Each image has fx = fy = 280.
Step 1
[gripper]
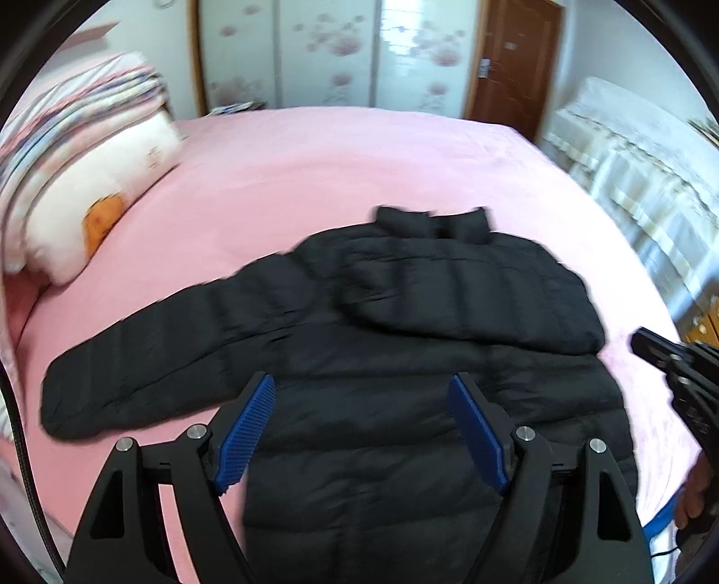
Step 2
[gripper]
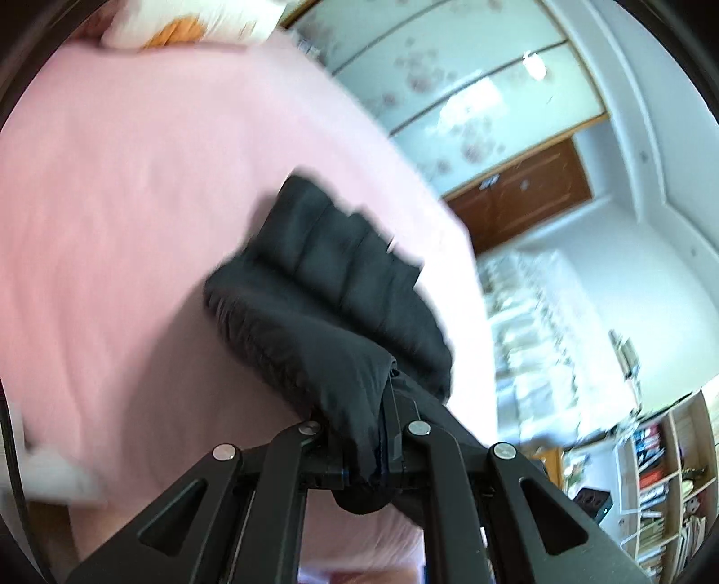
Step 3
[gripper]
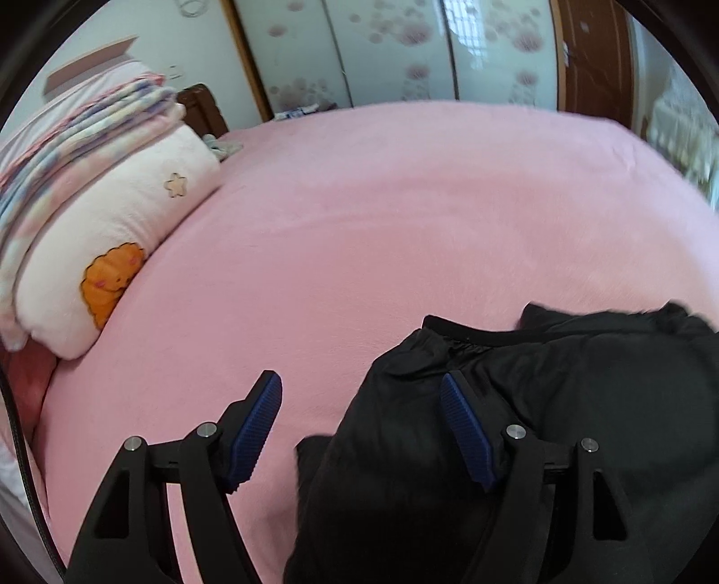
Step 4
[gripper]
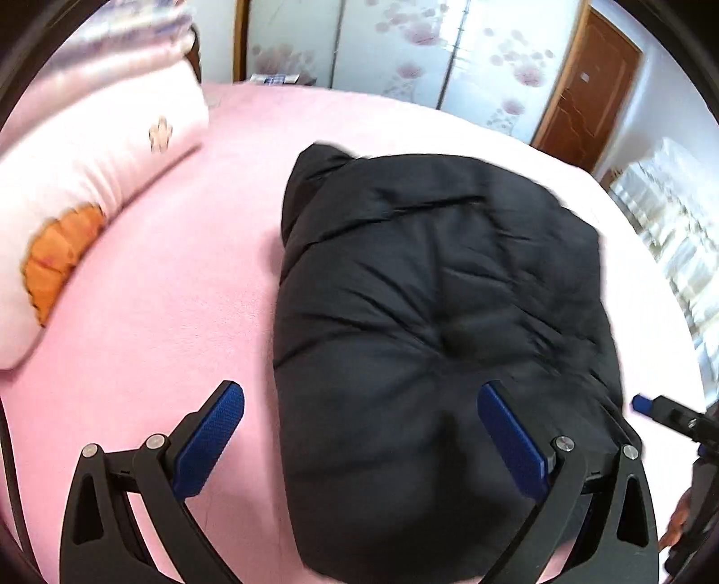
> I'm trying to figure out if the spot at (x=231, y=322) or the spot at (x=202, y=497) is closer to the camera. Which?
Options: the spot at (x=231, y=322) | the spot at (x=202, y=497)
the spot at (x=202, y=497)
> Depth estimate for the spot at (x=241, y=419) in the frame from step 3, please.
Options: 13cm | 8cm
8cm
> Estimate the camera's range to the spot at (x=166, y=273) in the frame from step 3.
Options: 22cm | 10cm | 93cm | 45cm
45cm
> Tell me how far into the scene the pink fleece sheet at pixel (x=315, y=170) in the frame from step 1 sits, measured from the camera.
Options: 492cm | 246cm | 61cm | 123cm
61cm
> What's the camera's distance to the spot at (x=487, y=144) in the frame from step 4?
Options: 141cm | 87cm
87cm
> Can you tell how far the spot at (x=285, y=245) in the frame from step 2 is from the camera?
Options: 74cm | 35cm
35cm
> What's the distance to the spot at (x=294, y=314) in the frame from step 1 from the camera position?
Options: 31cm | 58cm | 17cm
31cm
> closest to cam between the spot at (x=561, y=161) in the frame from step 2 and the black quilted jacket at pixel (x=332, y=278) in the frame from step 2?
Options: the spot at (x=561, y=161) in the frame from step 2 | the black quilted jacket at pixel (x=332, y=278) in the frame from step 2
the black quilted jacket at pixel (x=332, y=278) in the frame from step 2
